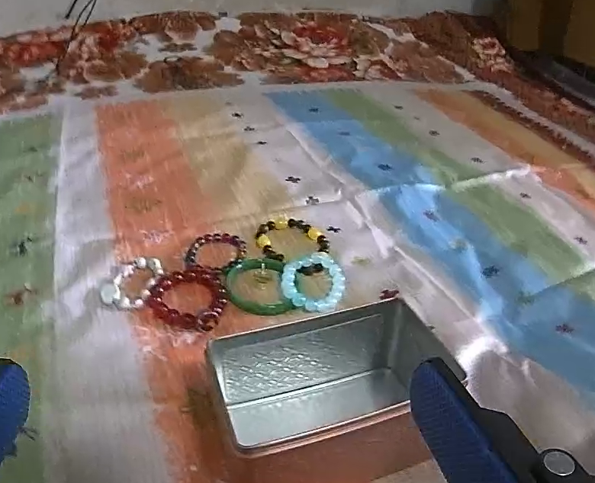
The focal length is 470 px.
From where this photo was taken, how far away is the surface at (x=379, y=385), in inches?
Around 13.5 inches.
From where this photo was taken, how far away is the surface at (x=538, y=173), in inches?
Around 28.4 inches.
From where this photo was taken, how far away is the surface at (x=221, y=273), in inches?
Around 17.6 inches.
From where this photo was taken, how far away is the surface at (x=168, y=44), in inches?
Around 39.8 inches.
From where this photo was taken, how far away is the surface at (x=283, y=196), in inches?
Around 22.4 inches.
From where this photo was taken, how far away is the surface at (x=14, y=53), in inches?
Around 35.6 inches.
